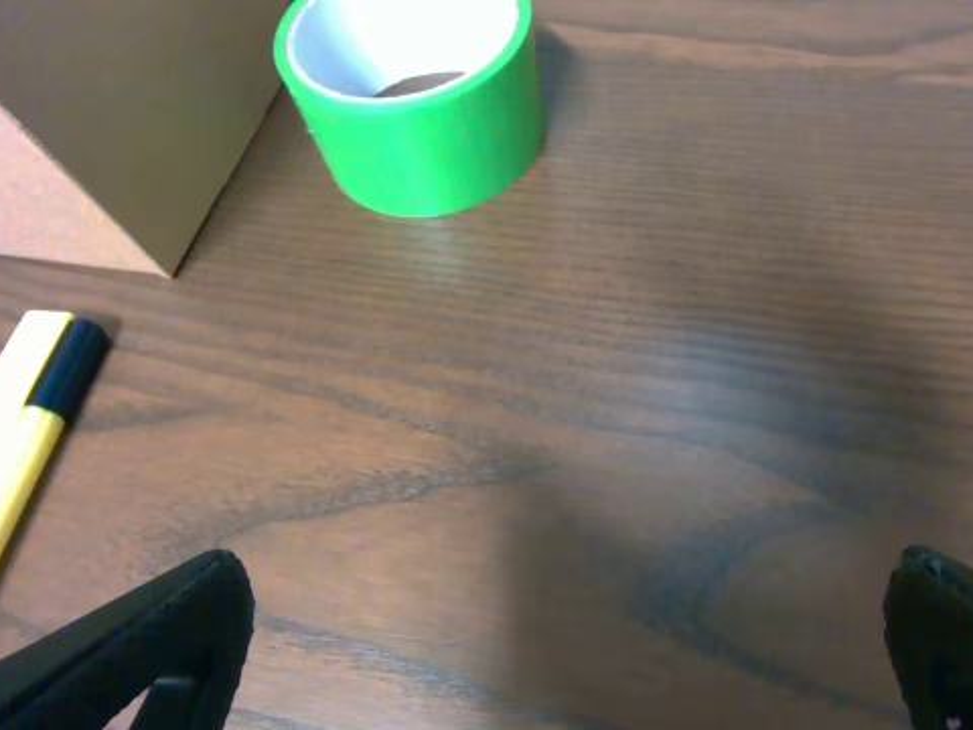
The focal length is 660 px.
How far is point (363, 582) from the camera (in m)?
0.181
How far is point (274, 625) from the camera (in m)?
0.177
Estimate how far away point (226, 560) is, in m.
0.091
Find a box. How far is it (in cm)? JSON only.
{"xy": [96, 100], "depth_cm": 19.3}
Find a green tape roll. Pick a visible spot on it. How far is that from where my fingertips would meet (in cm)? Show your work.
Where the fingertips would meet: pixel (560, 603), depth ≈ 9.5 cm
Green tape roll: pixel (430, 151), depth ≈ 21.6 cm
Forward = object depth - fingertip depth = 21.6 - 9.5 = 12.1 cm
Right of the fingertips ≈ -4.3 cm
Down from the fingertips ≈ -10.4 cm
Total distance = sqrt(forward^2 + right^2 + down^2) = sqrt(12.1^2 + (-4.3)^2 + (-10.4)^2) = 16.5 cm
